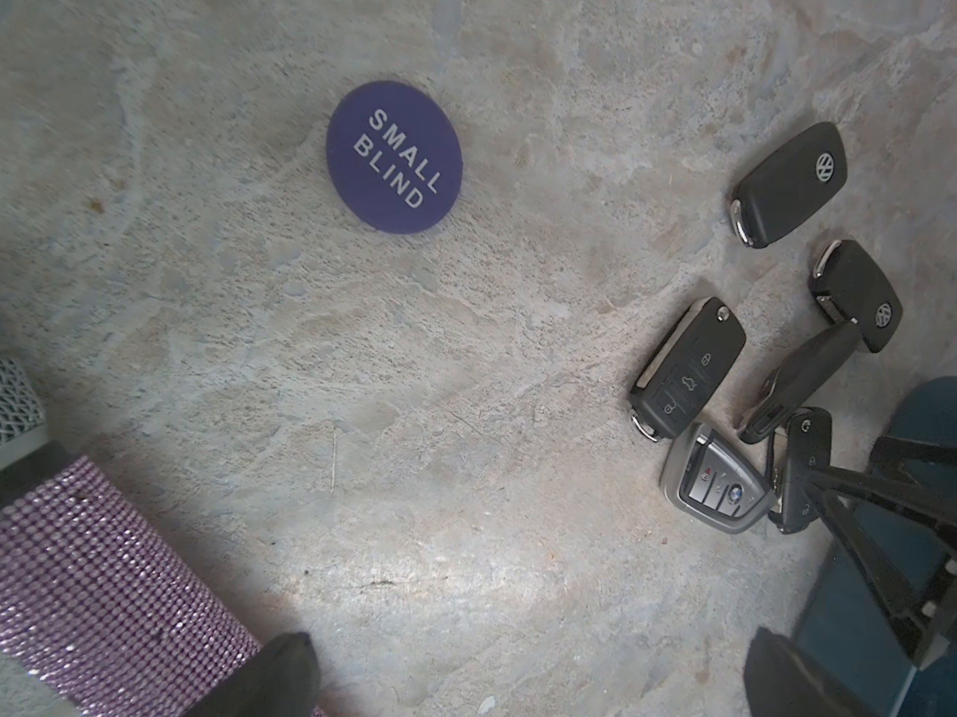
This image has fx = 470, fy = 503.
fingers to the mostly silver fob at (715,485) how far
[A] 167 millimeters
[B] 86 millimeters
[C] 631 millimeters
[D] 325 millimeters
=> A
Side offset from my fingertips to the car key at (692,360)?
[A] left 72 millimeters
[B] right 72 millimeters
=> B
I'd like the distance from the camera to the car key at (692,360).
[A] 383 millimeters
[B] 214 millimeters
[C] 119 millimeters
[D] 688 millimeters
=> B
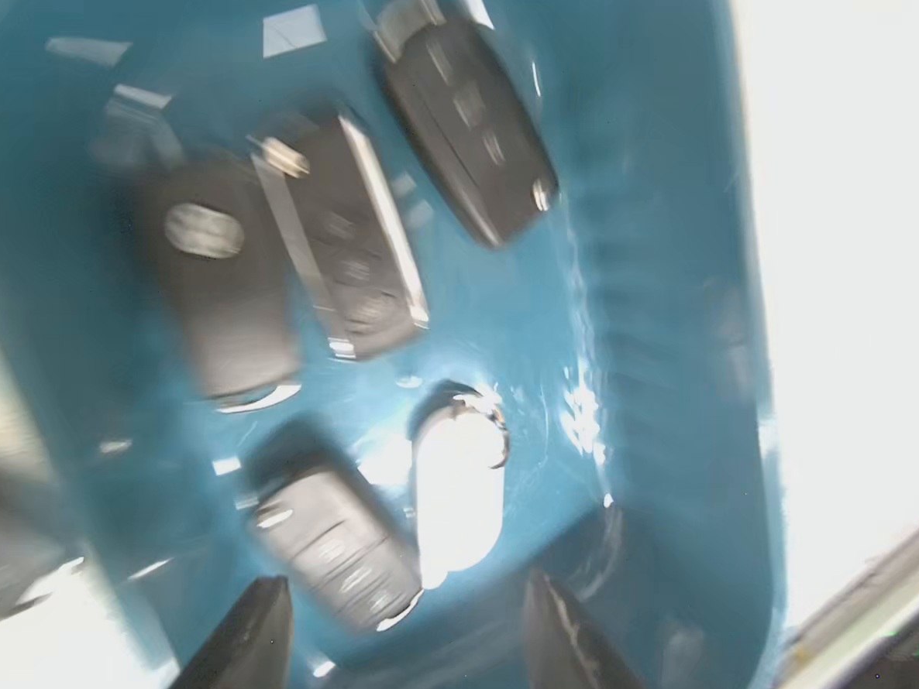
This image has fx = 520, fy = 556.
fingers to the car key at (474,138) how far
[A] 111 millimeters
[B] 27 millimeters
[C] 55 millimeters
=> A
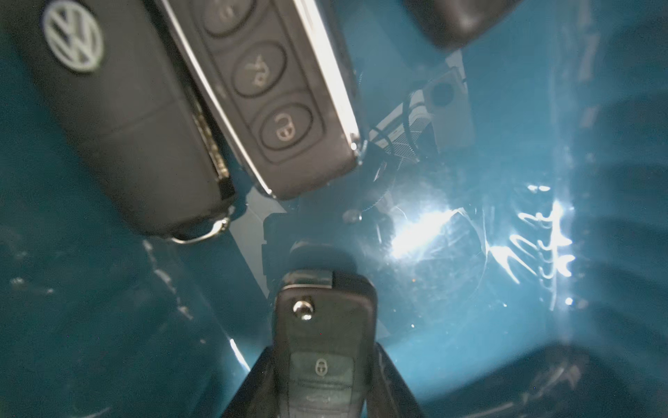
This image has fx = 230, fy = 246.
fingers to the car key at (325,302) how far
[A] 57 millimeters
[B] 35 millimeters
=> B
